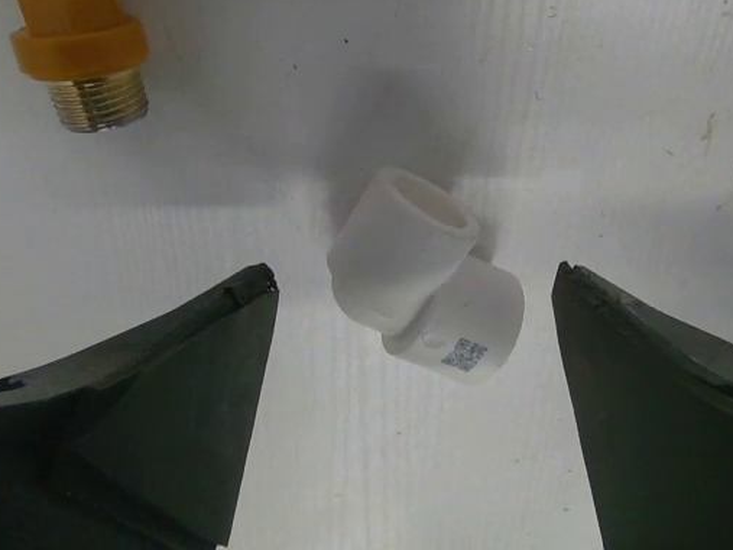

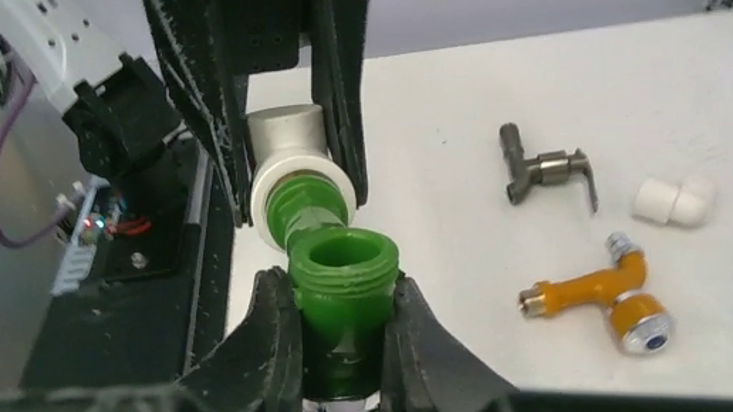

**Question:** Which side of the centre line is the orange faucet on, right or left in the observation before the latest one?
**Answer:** Left

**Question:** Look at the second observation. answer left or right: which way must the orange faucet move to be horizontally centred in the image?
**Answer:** Left

